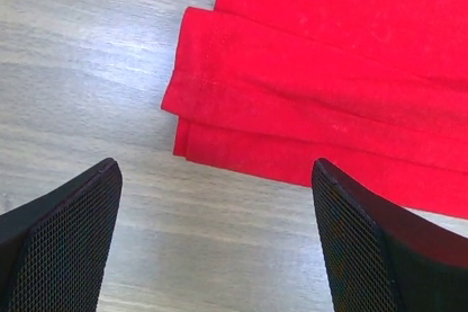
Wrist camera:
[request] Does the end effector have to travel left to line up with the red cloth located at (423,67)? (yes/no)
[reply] no
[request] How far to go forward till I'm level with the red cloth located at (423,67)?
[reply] The red cloth located at (423,67) is 0.088 m ahead.
